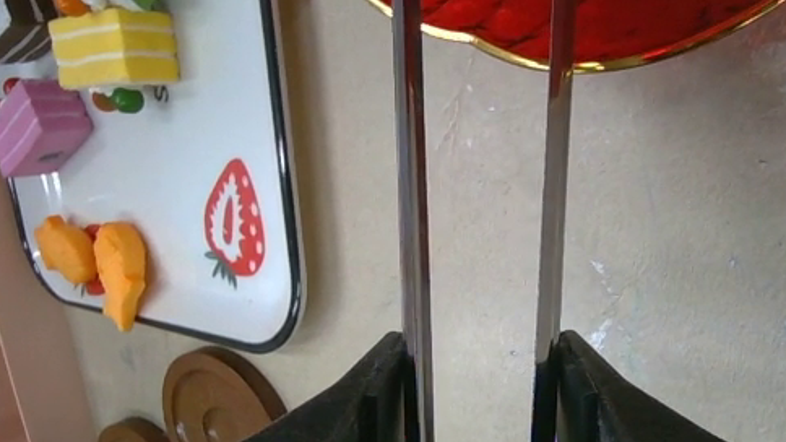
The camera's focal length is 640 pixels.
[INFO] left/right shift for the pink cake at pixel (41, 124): Left by 24.1 centimeters
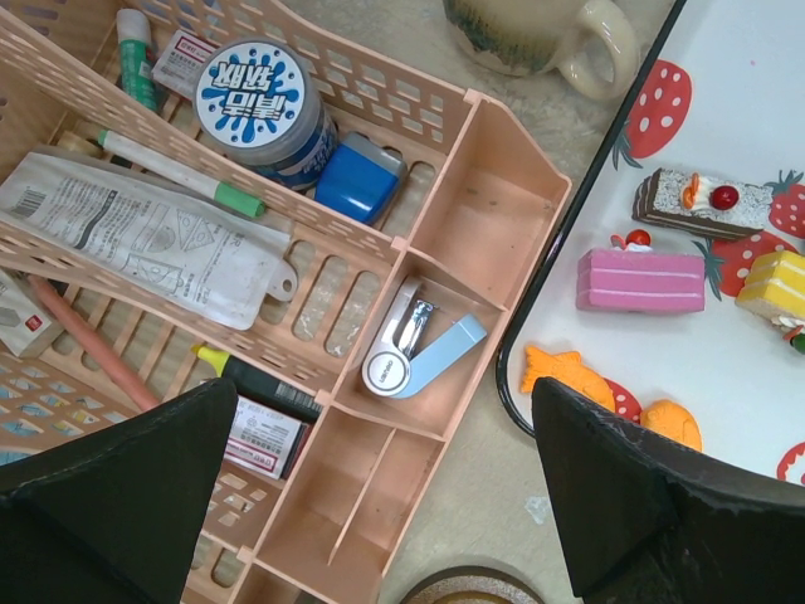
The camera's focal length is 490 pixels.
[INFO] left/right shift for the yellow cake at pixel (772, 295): Right by 21.7 centimeters
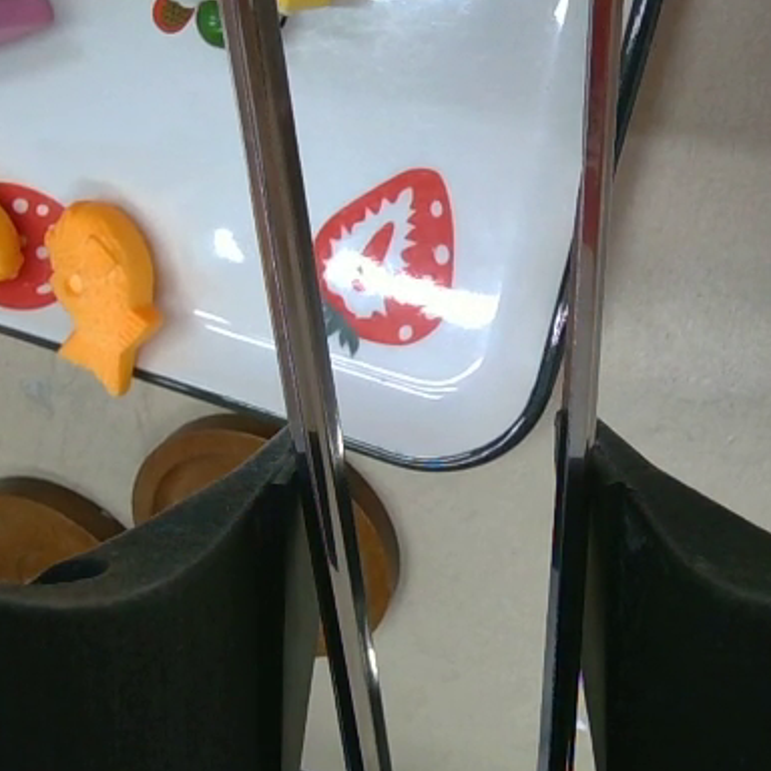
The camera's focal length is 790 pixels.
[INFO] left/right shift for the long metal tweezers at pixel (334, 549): Left by 1.7 centimeters
